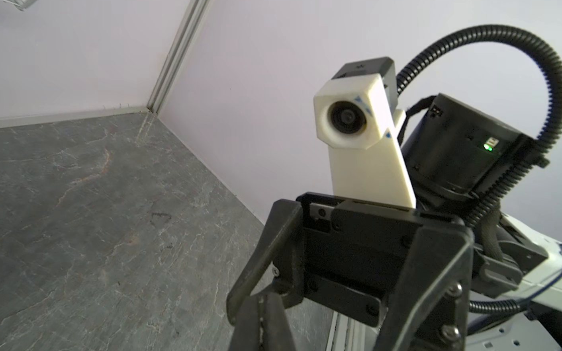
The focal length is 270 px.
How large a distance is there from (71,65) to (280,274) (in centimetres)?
61.3

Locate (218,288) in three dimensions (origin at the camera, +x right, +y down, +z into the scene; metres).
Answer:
(-0.120, 0.197, 0.505)

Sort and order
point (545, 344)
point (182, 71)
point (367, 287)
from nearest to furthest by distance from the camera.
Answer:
point (367, 287)
point (545, 344)
point (182, 71)

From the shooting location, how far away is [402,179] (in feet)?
0.512

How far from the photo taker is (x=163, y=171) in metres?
0.623

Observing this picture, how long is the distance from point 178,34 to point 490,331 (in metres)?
0.849

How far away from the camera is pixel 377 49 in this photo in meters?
0.599

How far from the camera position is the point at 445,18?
553 millimetres

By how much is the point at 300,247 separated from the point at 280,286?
27mm

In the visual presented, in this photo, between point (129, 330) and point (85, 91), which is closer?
point (129, 330)

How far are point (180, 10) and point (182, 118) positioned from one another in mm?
274

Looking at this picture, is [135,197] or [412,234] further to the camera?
[135,197]

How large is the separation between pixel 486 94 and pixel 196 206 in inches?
25.42

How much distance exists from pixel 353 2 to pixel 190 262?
2.011 ft

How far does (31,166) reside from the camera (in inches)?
16.72

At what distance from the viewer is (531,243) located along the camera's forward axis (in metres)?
0.256

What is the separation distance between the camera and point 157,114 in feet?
2.621

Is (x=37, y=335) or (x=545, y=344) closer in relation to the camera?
(x=37, y=335)

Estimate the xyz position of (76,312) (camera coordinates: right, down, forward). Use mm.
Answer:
(-273, 170, 341)

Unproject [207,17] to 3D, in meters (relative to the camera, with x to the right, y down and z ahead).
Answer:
(-0.200, -0.399, 0.688)

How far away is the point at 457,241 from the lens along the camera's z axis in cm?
13.0

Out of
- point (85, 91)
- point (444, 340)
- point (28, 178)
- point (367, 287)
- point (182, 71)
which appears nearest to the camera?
point (444, 340)

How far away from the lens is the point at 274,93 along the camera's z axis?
0.686m
